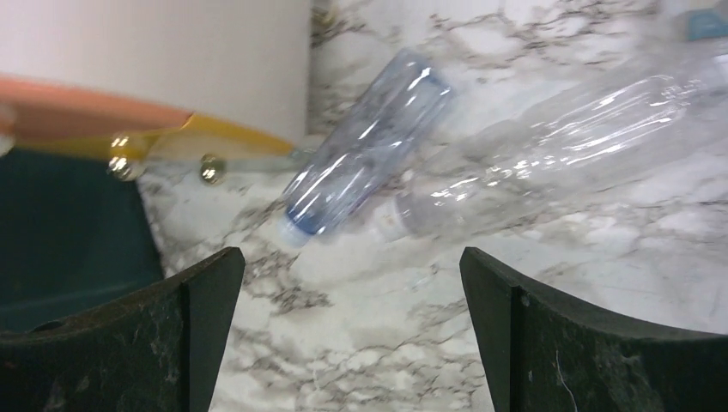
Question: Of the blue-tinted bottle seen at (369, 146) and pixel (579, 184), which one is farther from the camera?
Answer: the blue-tinted bottle seen at (369, 146)

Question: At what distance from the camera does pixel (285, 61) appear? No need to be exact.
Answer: 24 cm

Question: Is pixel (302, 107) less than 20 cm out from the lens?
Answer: no

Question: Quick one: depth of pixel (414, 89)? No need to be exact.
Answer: 31 cm

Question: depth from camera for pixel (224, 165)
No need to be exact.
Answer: 33 cm

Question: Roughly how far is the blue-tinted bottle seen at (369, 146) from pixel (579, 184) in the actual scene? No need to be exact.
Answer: 17 cm

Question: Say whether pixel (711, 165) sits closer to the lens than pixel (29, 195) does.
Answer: yes

